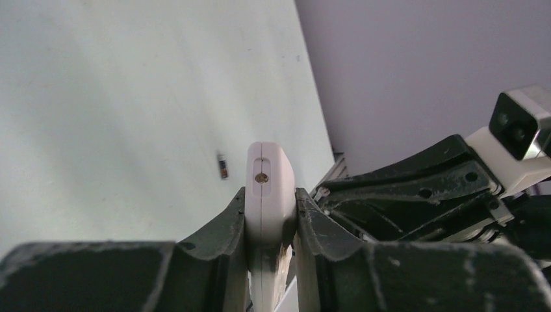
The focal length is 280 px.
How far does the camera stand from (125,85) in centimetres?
34.3

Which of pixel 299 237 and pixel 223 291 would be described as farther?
pixel 299 237

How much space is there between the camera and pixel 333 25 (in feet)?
2.381

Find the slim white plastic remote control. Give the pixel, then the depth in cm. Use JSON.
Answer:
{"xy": [265, 188], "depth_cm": 10.9}

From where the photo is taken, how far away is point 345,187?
0.230 metres

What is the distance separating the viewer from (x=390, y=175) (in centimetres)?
23.1

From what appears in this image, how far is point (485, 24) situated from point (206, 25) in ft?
1.849

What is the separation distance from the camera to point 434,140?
71.7 centimetres

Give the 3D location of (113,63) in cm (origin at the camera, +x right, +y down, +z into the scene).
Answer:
(-19.7, -11.2, 33.3)

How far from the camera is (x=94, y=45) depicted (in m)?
0.317

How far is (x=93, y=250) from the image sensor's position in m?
0.034

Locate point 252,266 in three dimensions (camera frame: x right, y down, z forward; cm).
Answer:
(-1.0, 4.4, 11.1)

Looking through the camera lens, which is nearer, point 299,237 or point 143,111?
point 299,237

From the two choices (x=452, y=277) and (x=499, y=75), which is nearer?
(x=452, y=277)

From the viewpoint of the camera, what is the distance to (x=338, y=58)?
0.757m

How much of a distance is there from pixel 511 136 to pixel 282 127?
0.451 m

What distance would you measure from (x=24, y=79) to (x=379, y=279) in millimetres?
355

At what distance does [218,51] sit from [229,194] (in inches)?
9.60
